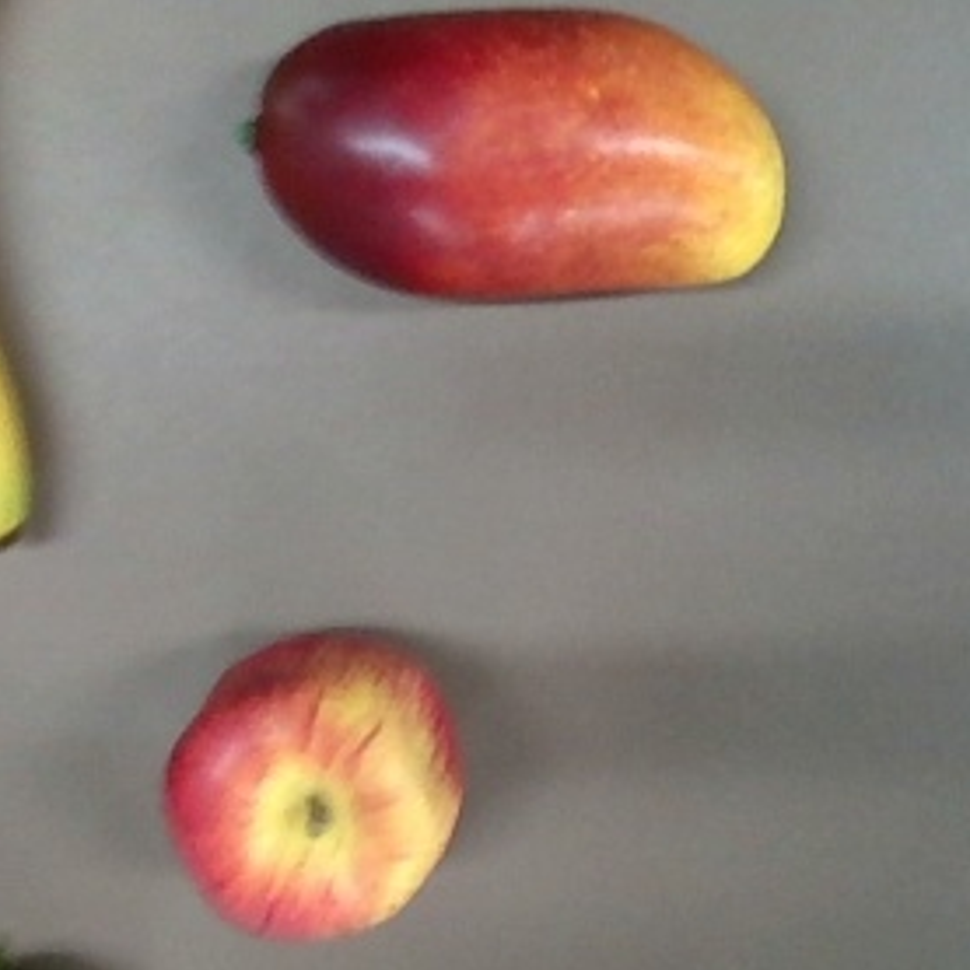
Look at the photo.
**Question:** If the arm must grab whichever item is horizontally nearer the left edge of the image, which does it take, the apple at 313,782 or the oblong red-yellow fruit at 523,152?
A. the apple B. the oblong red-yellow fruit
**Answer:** A. the apple

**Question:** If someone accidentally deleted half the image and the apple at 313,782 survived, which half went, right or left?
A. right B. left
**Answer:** A. right

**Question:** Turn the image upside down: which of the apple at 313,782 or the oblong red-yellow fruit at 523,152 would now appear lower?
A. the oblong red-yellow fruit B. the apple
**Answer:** A. the oblong red-yellow fruit

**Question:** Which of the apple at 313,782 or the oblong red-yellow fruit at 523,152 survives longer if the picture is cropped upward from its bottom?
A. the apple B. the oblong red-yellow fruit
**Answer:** B. the oblong red-yellow fruit

